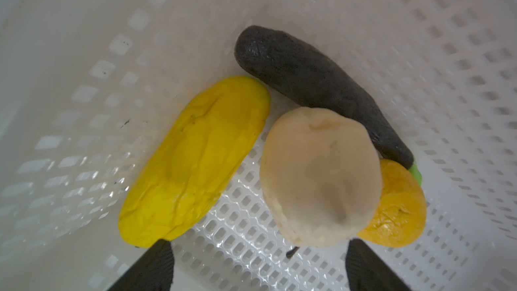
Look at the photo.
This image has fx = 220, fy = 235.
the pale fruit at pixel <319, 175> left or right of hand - right
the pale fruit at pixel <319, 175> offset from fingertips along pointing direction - 2.5 centimeters
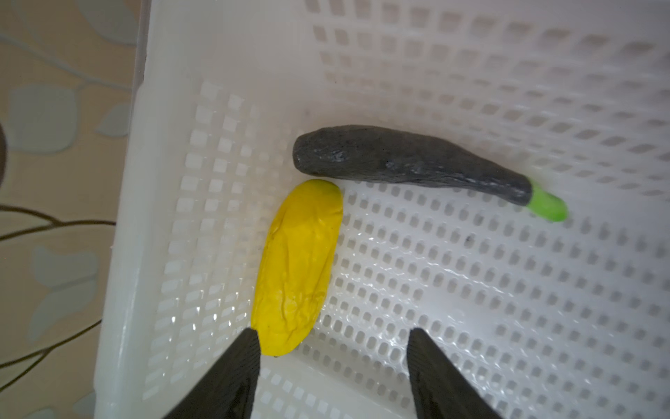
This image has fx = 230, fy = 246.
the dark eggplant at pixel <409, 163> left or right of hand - right
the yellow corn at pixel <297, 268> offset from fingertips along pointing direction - 5.7 centimeters
